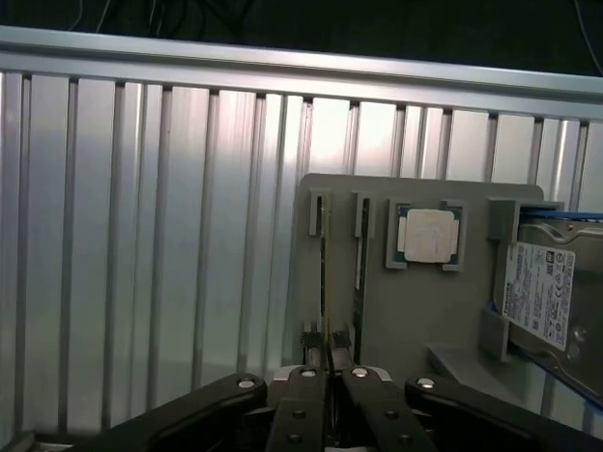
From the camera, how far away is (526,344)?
0.884 feet

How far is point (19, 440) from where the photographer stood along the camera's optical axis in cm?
31.9

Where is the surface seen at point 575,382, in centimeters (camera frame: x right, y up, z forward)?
(16.2, -9.3, 22.1)

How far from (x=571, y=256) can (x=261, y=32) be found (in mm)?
1105

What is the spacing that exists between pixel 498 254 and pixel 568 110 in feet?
0.46

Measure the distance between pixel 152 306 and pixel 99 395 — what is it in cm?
9.5

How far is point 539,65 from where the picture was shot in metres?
1.14

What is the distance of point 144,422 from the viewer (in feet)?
0.27

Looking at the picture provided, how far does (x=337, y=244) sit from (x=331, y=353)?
191 millimetres

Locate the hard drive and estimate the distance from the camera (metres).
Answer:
[540, 296], 0.256 metres

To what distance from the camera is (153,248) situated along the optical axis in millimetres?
330

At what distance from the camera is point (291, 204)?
1.077 ft

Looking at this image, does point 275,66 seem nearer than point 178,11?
Yes

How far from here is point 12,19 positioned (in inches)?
45.81

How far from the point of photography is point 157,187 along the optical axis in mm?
329

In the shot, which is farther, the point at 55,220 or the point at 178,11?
the point at 178,11

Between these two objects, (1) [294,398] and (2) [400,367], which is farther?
(2) [400,367]

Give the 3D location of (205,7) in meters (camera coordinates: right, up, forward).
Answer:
(-0.286, 0.650, 1.126)
